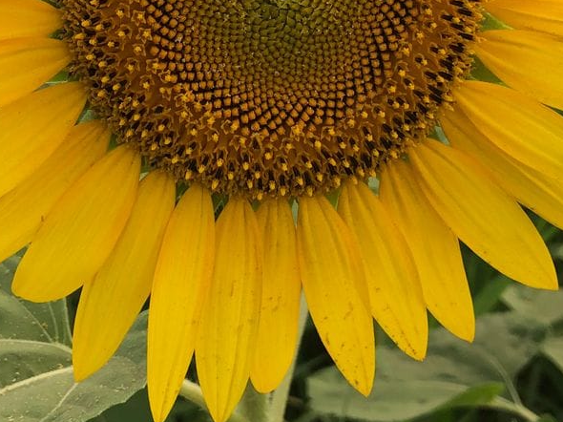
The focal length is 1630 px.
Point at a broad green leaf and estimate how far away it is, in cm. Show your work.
Location: (430, 377)
Edge pixels: (314, 407), (536, 347)
Span in pixels = sqrt((536 - 314)^2 + (407 - 347)^2) = 230 px
Actual span: about 7.6 cm
Distance from the camera = focal length * actual span / span in pixels = 1630 * 7.6 / 230 = 53.9 cm
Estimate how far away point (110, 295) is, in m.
0.365
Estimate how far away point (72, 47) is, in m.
0.372
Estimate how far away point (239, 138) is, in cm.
37.6
